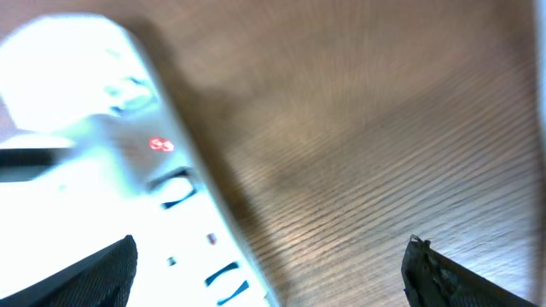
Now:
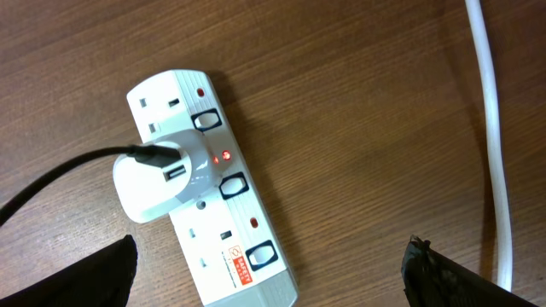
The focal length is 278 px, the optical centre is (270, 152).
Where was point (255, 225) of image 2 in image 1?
[213, 242]
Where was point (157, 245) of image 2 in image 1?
hidden
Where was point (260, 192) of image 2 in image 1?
[222, 189]
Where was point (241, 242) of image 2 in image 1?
[194, 269]
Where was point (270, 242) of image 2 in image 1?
[236, 264]
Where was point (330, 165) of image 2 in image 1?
[316, 143]
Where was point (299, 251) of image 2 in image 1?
[282, 265]
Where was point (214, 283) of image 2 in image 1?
out of view
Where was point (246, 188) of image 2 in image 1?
[195, 191]
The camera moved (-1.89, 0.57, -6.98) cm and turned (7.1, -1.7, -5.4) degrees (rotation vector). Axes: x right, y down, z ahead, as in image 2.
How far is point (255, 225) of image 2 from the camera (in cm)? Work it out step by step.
In image 1: (213, 242)
Lens distortion: small
With the camera's turn undone = (213, 242) rotated by (-7.1, 1.7, 5.4) degrees = (209, 275)
Disparity in y = 275 - 225 = 50 px
Pixels from centre = 275 - 152 = 123 px
Depth = (focal length * move down - pixels from centre * move ahead) / disparity = (278 * 0.57 - 123 * (-6.98)) / 50 = (158.46 - (-858.54)) / 50 = 1017 / 50 = 20.3 cm
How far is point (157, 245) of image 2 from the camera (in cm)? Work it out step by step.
In image 1: hidden, so can't triangulate
Depth by eye ≈ 22.9 cm
